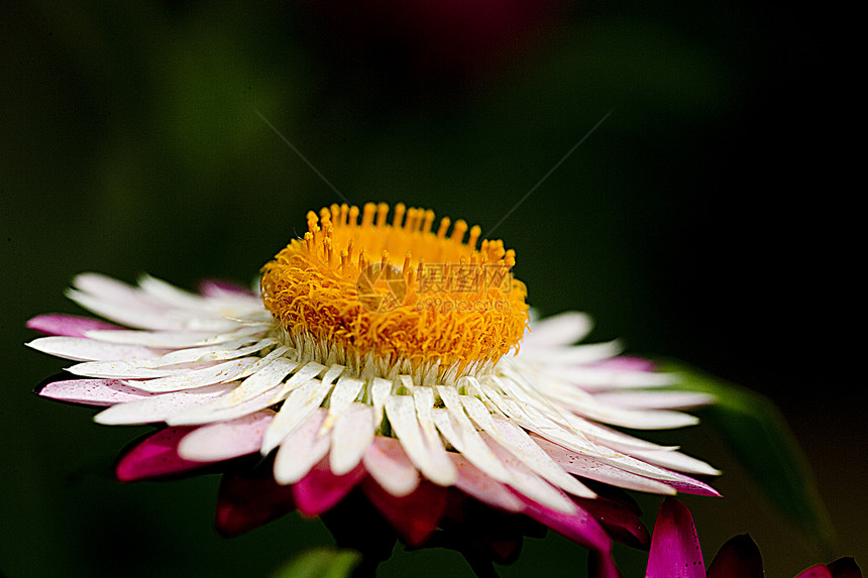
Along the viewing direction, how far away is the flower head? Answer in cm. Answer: Around 7.6 cm.
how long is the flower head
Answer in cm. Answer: Around 4.9 cm.
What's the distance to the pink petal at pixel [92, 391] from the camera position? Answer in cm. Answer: Around 7.3 cm.
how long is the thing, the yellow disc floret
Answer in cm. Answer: Around 1.9 cm.
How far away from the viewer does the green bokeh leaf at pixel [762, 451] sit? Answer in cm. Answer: Around 8.7 cm.
